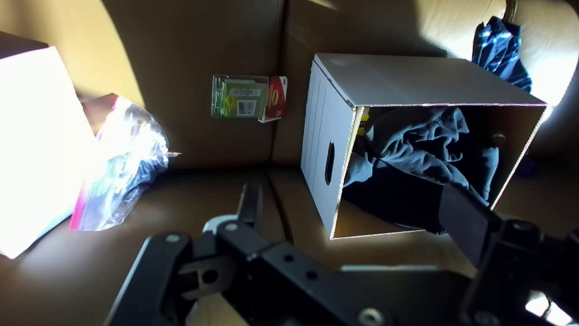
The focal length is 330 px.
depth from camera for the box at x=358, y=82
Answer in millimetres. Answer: Approximately 624 millimetres
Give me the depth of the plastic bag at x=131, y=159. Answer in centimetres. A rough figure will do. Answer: Approximately 69 centimetres
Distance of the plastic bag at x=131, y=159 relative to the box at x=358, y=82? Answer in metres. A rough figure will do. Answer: Approximately 0.49 metres
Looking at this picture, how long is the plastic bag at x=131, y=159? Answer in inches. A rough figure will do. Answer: Approximately 10 inches
